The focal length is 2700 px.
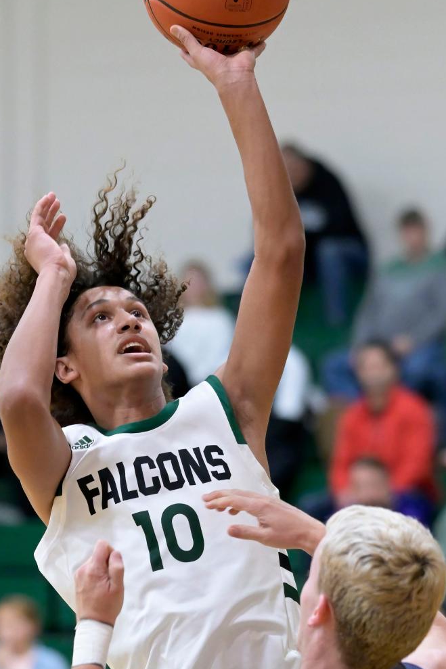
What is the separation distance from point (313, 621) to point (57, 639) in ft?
37.2

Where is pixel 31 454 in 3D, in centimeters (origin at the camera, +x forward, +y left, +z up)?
(513, 36, -23)

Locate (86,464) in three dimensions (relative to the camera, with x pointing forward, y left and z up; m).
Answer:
(5.30, 0.27, -0.26)

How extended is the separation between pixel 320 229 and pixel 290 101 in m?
2.18

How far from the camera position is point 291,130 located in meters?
21.4

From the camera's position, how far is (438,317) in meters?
18.1

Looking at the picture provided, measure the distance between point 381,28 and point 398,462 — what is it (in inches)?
254

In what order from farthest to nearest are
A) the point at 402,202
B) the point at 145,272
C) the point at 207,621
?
the point at 402,202
the point at 145,272
the point at 207,621

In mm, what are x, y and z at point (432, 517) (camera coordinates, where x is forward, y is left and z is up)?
(14915, -1159, -1009)

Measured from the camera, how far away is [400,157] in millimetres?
20949

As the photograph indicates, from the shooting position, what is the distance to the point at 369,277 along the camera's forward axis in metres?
20.2

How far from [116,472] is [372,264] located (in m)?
15.5

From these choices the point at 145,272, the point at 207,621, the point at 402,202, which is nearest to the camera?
the point at 207,621

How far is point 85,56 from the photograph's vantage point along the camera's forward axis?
73.2 ft

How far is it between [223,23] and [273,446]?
429 inches

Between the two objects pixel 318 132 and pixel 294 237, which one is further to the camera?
pixel 318 132

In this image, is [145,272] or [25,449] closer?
[25,449]

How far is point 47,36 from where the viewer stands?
22.4 metres

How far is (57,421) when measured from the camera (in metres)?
5.95

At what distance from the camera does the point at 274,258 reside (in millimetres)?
5519

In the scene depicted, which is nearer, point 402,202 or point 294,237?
point 294,237

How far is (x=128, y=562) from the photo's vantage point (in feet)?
17.0

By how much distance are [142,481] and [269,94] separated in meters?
16.4
